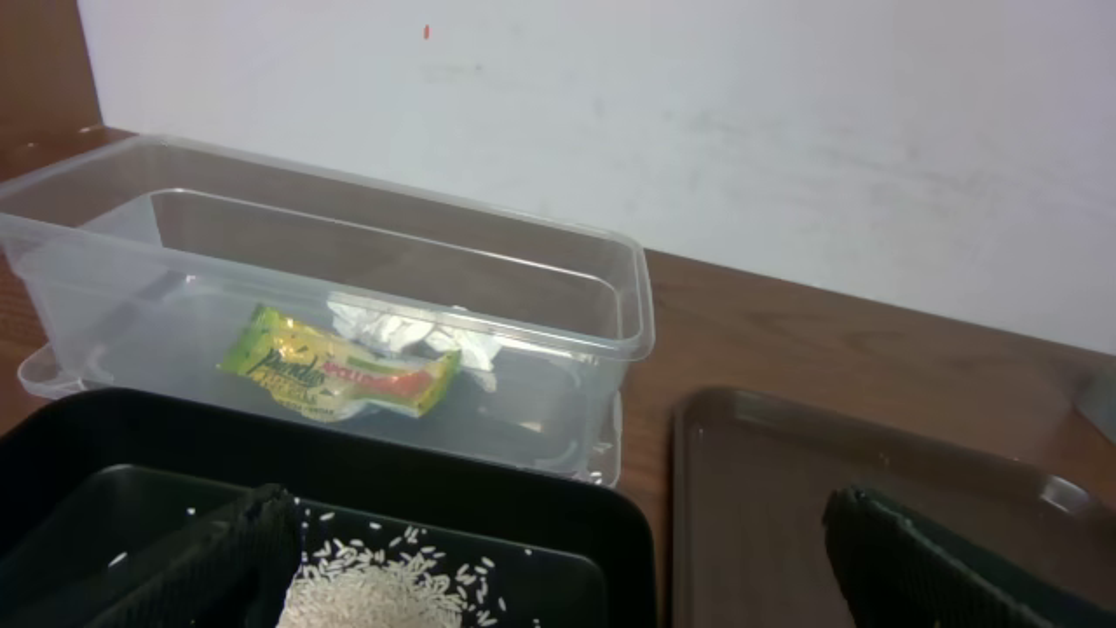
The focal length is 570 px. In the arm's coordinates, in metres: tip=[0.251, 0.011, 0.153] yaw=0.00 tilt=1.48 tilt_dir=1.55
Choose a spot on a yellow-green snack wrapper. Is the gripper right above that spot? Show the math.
Yellow-green snack wrapper: pixel (323, 375)
Where the gripper would land: below the image
Offset right in the image ≈ -0.096 m
Offset up in the image ≈ 0.162 m
Image right, in the arm's axes = (cos(yaw), sin(yaw)) = (cos(0.00), sin(0.00)) = (1.000, 0.000)
Image up, in the arm's axes = (-sin(yaw), cos(yaw)) = (0.000, 1.000)
Move = offset right × image right + offset up × image up = -0.096 × (1.000, 0.000) + 0.162 × (0.000, 1.000) = (-0.096, 0.162) m
New position = tip + move = (0.251, 0.011) + (-0.096, 0.162) = (0.155, 0.173) m
Distance to move = √((-0.096)² + 0.162²) = 0.188 m
Lined up (within 0.02 m)? 0.188 ≥ 0.02, so no
